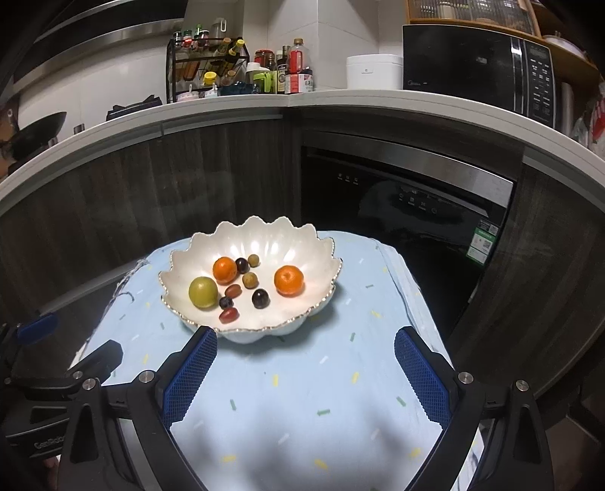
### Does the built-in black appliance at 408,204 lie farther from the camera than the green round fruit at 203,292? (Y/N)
Y

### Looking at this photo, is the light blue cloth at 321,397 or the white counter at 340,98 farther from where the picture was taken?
the white counter

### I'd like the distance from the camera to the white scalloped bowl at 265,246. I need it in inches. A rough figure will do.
roughly 18 inches

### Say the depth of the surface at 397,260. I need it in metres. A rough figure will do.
roughly 0.43 metres

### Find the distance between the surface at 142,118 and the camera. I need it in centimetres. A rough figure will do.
roughly 36 centimetres

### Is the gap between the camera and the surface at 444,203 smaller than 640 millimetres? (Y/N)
Y

